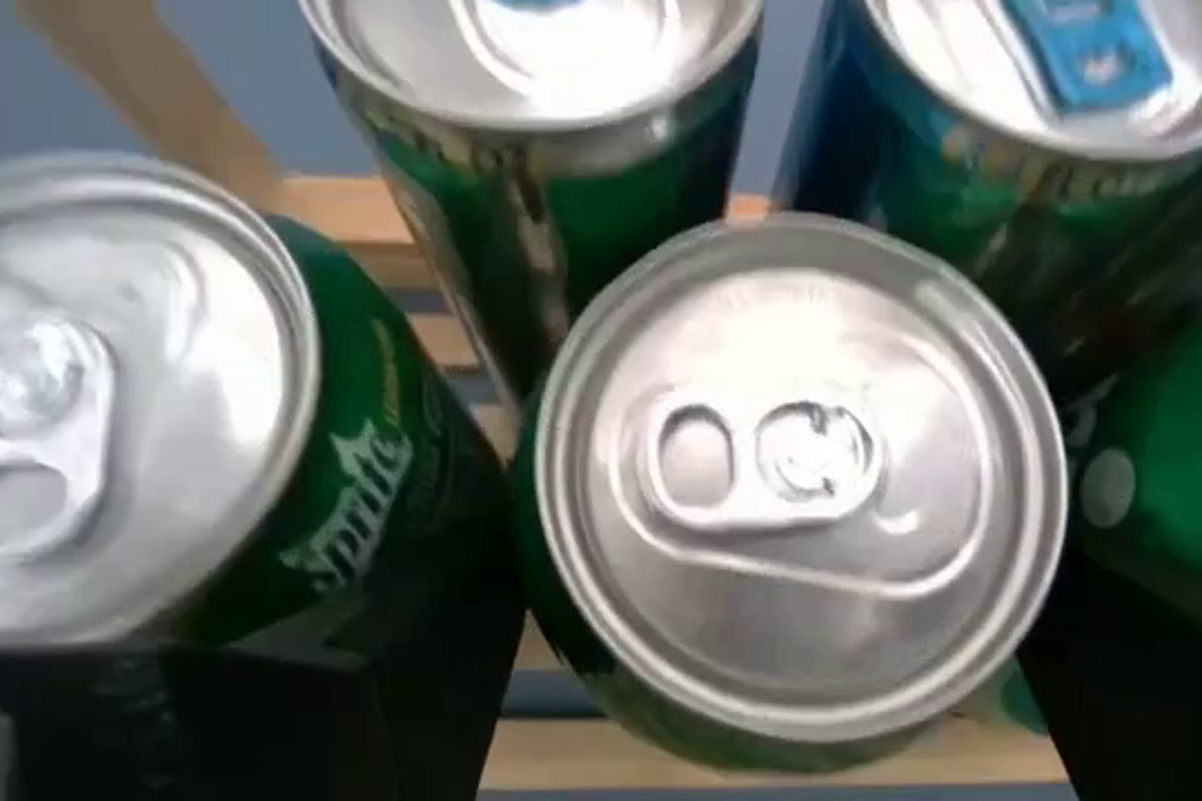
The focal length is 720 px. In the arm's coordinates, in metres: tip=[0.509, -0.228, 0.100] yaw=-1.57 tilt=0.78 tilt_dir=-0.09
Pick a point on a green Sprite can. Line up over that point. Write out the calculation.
Green Sprite can: at (793, 479)
Going straight down, the gripper lands at: (768, 528)
Gap right in the picture ≈ -0.006 m (measured parallel to the ground, though from here the point appears right of the landing spot)
Gap up in the picture ≈ -0.006 m (measured parallel to the ground, though from here the point appears above the landing spot)
Picture right, in the arm's axes = (cos(yaw), sin(yaw)) = (cos(-1.57), sin(-1.57)) = (0.001, -1.000)
Picture up, in the arm's axes = (-sin(yaw), cos(yaw)) = (1.000, 0.001)
Move = gap right × picture right + gap up × picture up = -0.006 × (0.001, -1.000) + (-0.006) × (1.000, 0.001) = (-0.006, 0.006) m
Target = tip + move = (0.509, -0.228) + (-0.006, 0.006) = (0.503, -0.222) m
Distance to move = √((-0.006)² + 0.006²) = 0.008 m
Lined up already (within 0.02 m)? 0.008 < 0.02, so yes
